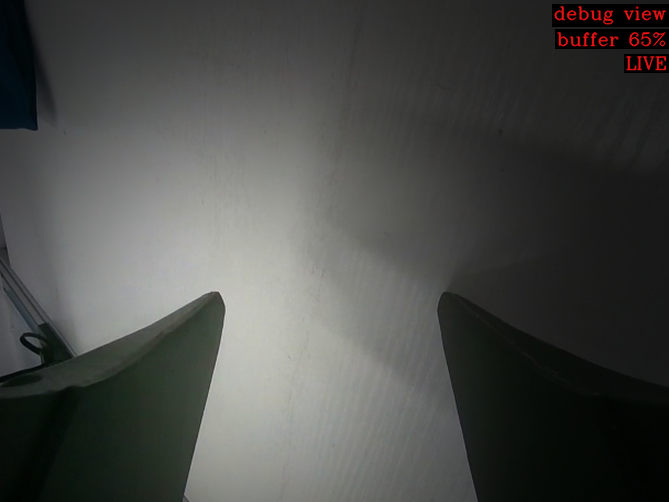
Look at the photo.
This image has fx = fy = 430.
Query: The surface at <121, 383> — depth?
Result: ~8.1 centimeters
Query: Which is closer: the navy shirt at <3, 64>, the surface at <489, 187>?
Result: the surface at <489, 187>
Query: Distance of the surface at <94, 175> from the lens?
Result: ~34.6 centimeters
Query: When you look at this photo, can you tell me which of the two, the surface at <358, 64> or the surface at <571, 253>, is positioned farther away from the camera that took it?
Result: the surface at <358, 64>
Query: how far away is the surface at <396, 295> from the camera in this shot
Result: ~17.0 centimeters
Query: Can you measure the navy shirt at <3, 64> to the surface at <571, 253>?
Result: ~44.0 centimeters
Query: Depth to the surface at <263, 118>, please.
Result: ~19.8 centimeters
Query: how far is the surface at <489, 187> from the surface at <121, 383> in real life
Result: ~11.3 centimeters
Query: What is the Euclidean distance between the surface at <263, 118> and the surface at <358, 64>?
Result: ~5.9 centimeters
